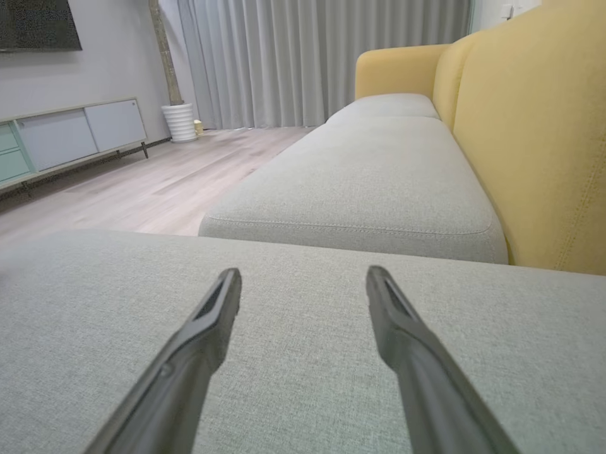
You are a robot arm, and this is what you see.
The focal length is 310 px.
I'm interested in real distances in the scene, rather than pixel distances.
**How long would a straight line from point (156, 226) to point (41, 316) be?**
1.22 m

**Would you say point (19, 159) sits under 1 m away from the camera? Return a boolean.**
false

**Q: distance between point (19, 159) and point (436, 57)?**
2.85 m

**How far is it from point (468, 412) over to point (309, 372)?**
0.16 m

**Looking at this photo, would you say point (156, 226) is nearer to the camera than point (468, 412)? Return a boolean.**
false

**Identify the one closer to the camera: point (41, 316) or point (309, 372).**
point (309, 372)

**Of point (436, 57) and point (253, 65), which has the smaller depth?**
point (436, 57)

